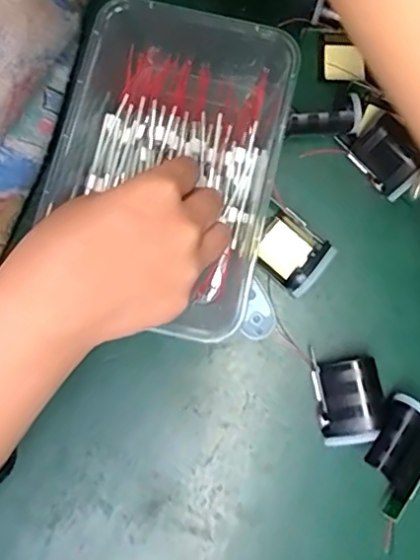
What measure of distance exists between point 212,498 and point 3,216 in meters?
0.19

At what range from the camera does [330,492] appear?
335 mm

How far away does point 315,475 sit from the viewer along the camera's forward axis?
1.100 ft

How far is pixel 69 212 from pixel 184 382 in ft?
0.43

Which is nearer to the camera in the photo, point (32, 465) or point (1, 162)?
point (1, 162)

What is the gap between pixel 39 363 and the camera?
0.810 feet

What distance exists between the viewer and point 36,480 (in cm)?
33.9

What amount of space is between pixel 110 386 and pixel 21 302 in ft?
0.36

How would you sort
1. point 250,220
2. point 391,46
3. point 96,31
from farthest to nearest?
point 250,220, point 96,31, point 391,46

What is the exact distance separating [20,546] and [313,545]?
6.10 inches

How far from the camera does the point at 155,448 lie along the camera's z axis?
1.107 feet

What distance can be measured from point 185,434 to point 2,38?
225 millimetres

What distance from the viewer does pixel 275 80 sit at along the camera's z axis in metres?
0.33

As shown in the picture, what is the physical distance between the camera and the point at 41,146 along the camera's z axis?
319mm

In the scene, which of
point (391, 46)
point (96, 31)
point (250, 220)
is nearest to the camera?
point (391, 46)

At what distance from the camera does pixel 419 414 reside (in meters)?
0.31

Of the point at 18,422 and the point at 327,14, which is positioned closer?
the point at 18,422

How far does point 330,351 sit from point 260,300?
49 millimetres

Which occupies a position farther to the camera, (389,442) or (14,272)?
(389,442)

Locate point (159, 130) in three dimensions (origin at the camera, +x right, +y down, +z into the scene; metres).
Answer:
(-0.029, -0.087, 0.321)

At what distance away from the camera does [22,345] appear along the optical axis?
0.25 metres

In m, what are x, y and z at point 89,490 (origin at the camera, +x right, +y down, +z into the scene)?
(-0.063, 0.108, 0.337)

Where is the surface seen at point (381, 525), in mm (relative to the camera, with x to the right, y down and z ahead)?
(94, 129, 333)
